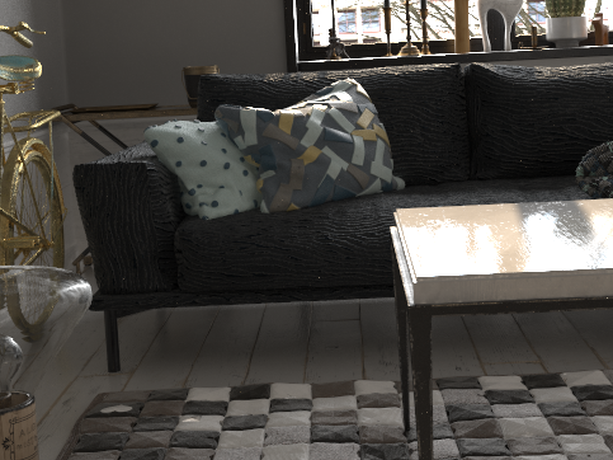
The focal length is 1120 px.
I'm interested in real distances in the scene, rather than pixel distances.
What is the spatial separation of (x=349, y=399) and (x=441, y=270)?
1.00 m

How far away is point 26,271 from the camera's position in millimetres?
2378

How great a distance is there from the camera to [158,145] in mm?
3190

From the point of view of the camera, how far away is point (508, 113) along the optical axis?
353 centimetres

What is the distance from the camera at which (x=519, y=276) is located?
1.77 meters

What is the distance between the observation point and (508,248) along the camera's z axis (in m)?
1.96

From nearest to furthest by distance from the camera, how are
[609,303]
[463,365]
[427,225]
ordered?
[609,303], [427,225], [463,365]

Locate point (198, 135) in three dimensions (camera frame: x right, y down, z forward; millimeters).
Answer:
(-312, -274, 3239)

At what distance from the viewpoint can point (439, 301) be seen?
1770mm

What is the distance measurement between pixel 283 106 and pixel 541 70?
846 mm

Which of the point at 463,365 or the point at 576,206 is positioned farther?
the point at 463,365

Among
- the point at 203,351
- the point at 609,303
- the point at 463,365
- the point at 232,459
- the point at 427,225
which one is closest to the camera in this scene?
the point at 609,303

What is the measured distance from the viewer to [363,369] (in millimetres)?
3112

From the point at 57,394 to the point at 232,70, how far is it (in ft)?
6.63

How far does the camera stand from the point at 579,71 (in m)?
3.59

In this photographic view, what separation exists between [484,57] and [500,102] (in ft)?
3.67

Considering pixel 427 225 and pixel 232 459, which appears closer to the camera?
pixel 427 225

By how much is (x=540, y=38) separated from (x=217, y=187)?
6.98 ft

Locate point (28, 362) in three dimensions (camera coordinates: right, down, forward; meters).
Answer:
(-0.56, 0.26, 2.29)

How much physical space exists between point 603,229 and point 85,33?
3062 mm

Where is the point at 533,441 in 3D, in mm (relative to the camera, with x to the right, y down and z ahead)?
(480, 444, 2419)

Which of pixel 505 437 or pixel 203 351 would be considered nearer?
pixel 505 437

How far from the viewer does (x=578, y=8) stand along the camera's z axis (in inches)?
183
